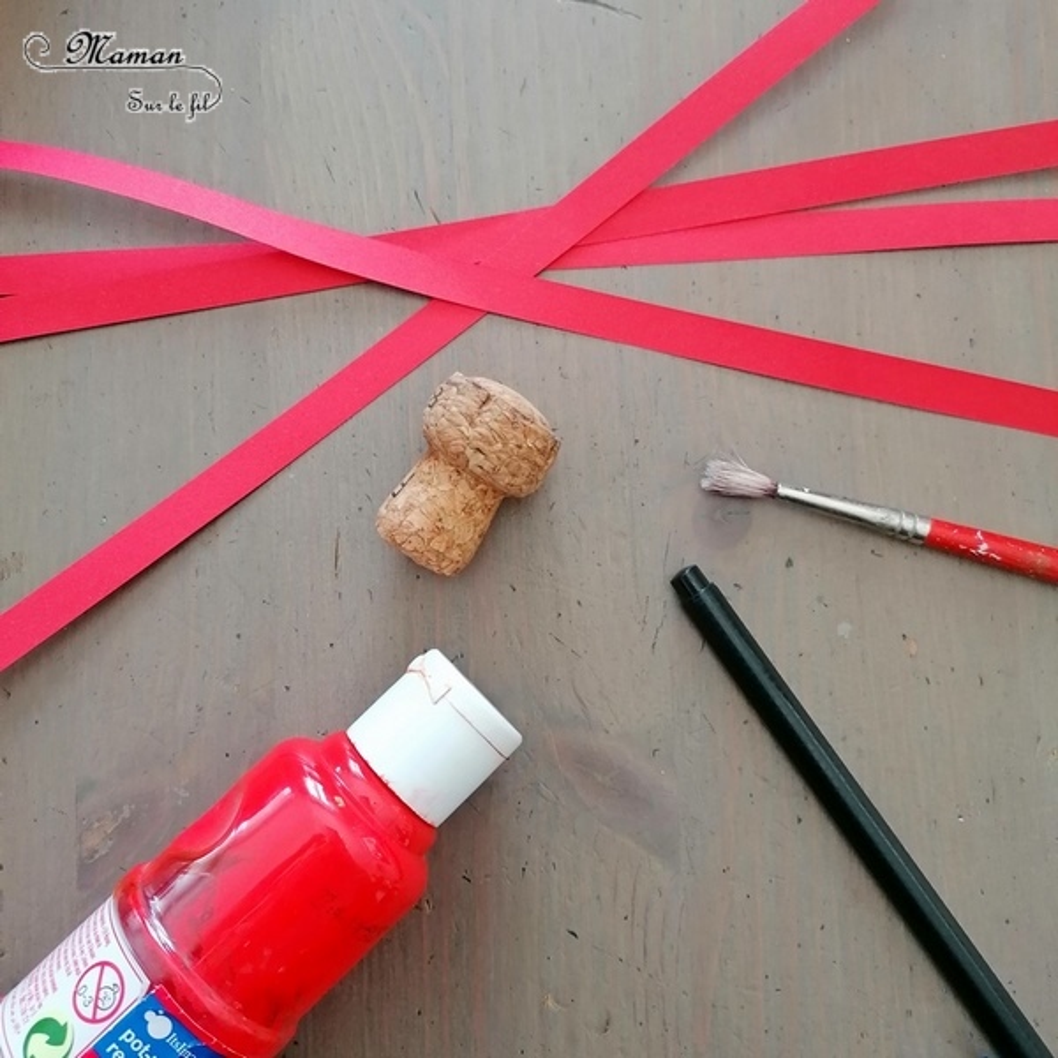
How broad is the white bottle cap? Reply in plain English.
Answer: The real width of the white bottle cap is roughly 3.4cm.
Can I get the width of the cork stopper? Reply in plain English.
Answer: The cork stopper measures 2.7cm across.
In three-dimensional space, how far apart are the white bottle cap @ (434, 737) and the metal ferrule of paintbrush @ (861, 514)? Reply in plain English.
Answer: The vector from the white bottle cap @ (434, 737) to the metal ferrule of paintbrush @ (861, 514) has a length of 12.2cm.
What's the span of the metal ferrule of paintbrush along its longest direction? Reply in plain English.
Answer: Taking its longest dimension, the metal ferrule of paintbrush measures about 4.0cm.
